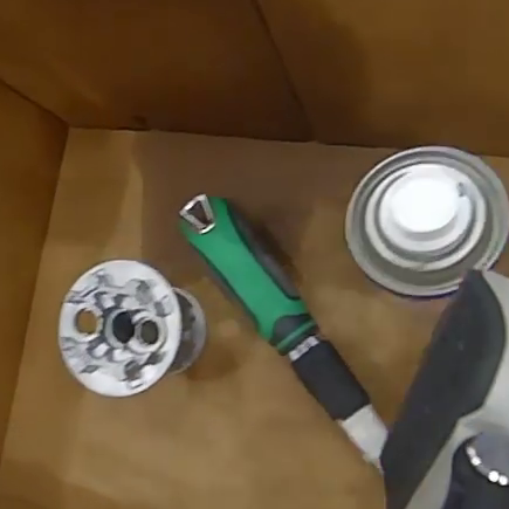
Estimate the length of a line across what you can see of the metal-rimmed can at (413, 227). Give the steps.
Actual span ≈ 4.6 cm
Opposite edges: (358, 264), (496, 174)
Span in the image = √((496 − 358)² + (264 − 174)²) = 165 px
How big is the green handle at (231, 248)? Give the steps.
Actual span ≈ 8.1 cm
Opposite edges: (194, 199), (300, 340)
Span in the image = √((300 − 194)² + (340 − 199)²) = 176 px
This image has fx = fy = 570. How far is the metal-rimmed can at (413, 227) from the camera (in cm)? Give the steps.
Distance = focal length × actual span ÷ span in the image = 570 × 4.6 ÷ 165 = 15.9 cm
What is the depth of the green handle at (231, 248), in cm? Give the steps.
Distance = focal length × actual span ÷ span in the image = 570 × 8.1 ÷ 176 = 26.2 cm
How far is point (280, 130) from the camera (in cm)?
26.9
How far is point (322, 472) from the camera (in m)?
0.255
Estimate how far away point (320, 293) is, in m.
0.265
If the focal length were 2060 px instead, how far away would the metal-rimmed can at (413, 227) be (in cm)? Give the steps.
Distance = focal length × actual span ÷ span in the image = 2060 × 4.6 ÷ 165 = 57.4 cm
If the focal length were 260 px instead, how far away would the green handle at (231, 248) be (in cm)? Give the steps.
Distance = focal length × actual span ÷ span in the image = 260 × 8.1 ÷ 176 = 12.0 cm
